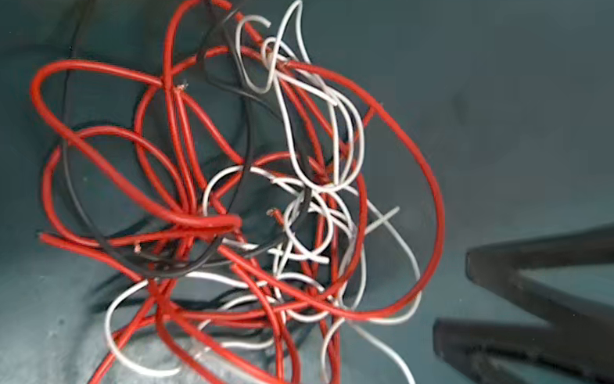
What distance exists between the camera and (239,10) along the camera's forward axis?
237 millimetres

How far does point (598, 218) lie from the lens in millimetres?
364

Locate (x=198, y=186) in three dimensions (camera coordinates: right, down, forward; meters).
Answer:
(-0.047, -0.002, 0.223)

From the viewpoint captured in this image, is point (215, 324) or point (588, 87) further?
point (588, 87)

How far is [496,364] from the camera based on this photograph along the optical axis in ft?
0.712

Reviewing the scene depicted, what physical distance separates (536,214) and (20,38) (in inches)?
11.06

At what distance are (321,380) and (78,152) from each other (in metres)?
0.148

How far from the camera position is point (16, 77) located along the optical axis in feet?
0.597

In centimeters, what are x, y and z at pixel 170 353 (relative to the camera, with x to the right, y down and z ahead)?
(-5.7, 6.4, 21.6)

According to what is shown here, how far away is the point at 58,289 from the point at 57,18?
10.3 centimetres

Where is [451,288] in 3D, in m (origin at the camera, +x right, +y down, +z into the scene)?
(0.067, 0.045, 0.303)

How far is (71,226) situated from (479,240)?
213mm

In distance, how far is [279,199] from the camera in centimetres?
24.7

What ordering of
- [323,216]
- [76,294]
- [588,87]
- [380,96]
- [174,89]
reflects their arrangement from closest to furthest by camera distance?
[76,294]
[174,89]
[323,216]
[380,96]
[588,87]

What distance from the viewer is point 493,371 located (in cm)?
21.6

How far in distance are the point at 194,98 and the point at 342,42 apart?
0.082 metres

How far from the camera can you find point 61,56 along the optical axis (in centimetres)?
19.2

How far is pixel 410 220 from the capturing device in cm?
29.0

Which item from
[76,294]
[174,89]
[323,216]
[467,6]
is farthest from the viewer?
[467,6]

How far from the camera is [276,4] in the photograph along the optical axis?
250 millimetres

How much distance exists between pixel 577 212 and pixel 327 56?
17.6 centimetres

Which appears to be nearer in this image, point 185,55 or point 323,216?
point 185,55

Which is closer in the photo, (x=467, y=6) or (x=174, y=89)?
(x=174, y=89)
